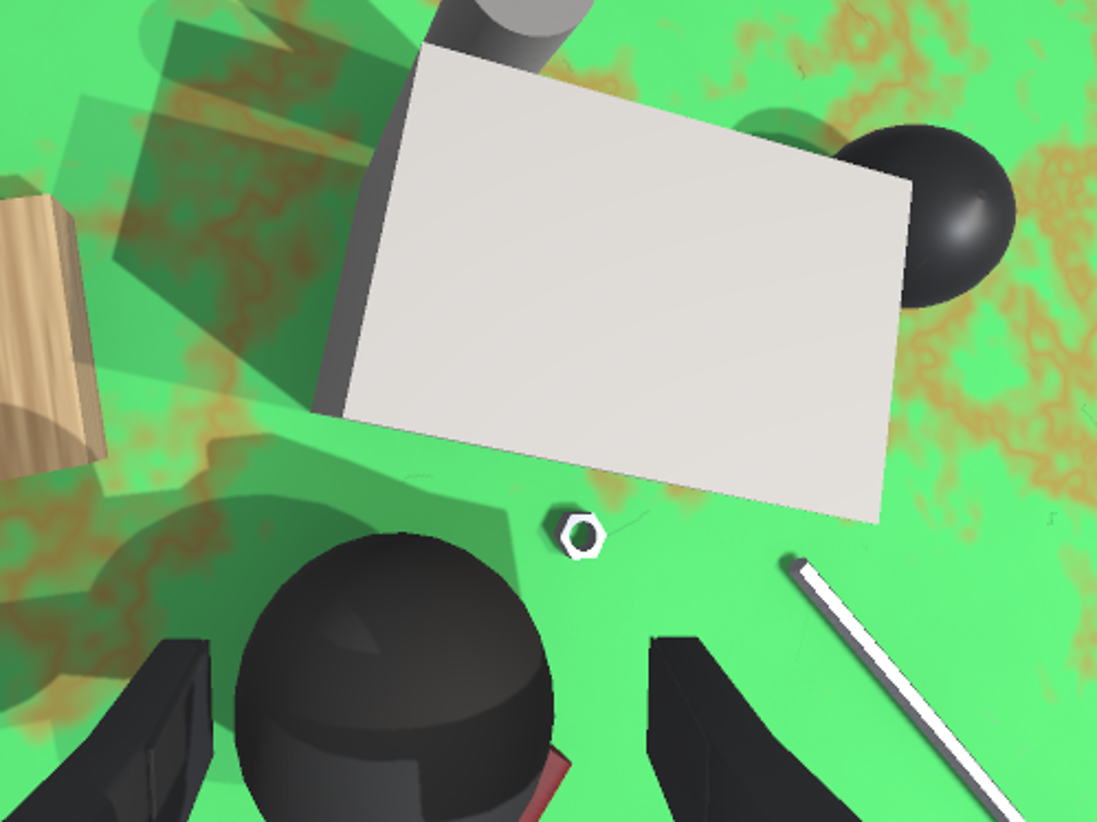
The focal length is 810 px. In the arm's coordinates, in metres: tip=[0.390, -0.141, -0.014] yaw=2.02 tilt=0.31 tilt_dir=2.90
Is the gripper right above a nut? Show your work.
Nut: at (592, 539)
Where the gripper would land: (401, 646)
Offset right in the picture ≈ 0.044 m
Offset up in the picture ≈ 0.021 m
Picture right, in the arm's axes = (cos(yaw), sin(yaw)) = (cos(2.02), sin(2.02)) = (-0.434, 0.901)
Picture up, in the arm's axes = (-sin(yaw), cos(yaw)) = (-0.901, -0.434)
Move = offset right × picture right + offset up × picture up = 0.044 × (-0.434, 0.901) + 0.021 × (-0.901, -0.434) = (-0.038, 0.031) m
Target = tip + move = (0.390, -0.141) + (-0.038, 0.031) = (0.352, -0.110) m
Distance to move = √((-0.038)² + 0.031²) = 0.049 m
Lined up (within 0.02 m)? 0.049 ≥ 0.02, so no
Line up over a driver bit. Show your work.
Driver bit: at (904, 693)
Where the gripper would land: (401, 646)
Offset right in the picture ≈ 0.120 m
Offset up in the picture ≈ -0.017 m
Picture right, in the arm's axes = (cos(yaw), sin(yaw)) = (cos(2.02), sin(2.02)) = (-0.434, 0.901)
Picture up, in the arm's axes = (-sin(yaw), cos(yaw)) = (-0.901, -0.434)
Move = offset right × picture right + offset up × picture up = 0.120 × (-0.434, 0.901) + (-0.017) × (-0.901, -0.434) = (-0.037, 0.115) m
Target = tip + move = (0.390, -0.141) + (-0.037, 0.115) = (0.353, -0.026) m
Distance to move = √((-0.037)² + 0.115²) = 0.121 m
Lined up before the move (within 0.02 m)? 0.121 ≥ 0.02, so no
